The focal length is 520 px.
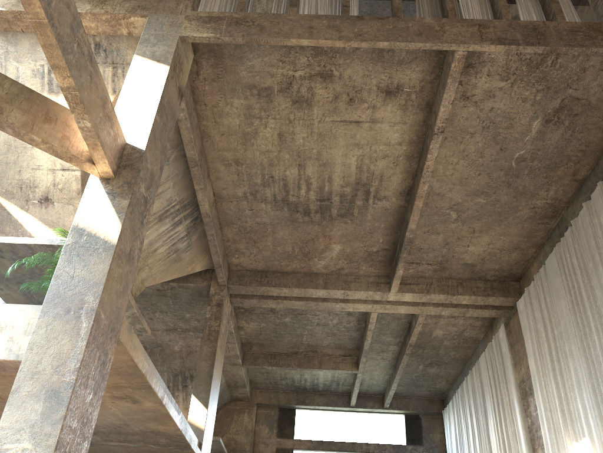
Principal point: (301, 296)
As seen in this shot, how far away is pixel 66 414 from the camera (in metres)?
4.94

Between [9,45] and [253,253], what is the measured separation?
7.05 m

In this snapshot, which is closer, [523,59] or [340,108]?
[523,59]

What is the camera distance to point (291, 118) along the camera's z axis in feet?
33.2

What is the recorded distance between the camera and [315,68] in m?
9.15

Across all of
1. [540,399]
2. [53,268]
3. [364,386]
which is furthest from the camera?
[364,386]

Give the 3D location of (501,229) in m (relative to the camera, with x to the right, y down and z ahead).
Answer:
(4.87, -1.62, 12.60)

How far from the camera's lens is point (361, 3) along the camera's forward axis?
12.4m

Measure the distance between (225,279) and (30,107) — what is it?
27.4 ft

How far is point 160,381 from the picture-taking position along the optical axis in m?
8.81

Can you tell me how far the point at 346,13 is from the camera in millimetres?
8480

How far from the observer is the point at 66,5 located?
203 inches

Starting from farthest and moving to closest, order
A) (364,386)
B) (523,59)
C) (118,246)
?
(364,386) > (523,59) > (118,246)

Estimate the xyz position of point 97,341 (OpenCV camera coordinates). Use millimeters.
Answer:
(-2197, 486, 5571)

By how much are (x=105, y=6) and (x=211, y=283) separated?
291 inches

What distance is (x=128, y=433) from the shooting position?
9710 mm

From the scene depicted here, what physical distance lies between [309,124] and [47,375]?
709cm

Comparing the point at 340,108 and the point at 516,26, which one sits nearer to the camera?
the point at 516,26

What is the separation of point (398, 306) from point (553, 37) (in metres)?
8.09

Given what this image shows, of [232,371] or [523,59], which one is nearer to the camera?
[523,59]

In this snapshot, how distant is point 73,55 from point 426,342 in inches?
582

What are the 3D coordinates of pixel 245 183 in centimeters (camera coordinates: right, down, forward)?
(-127, -256, 1170)

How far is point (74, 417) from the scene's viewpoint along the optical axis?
5.11 m
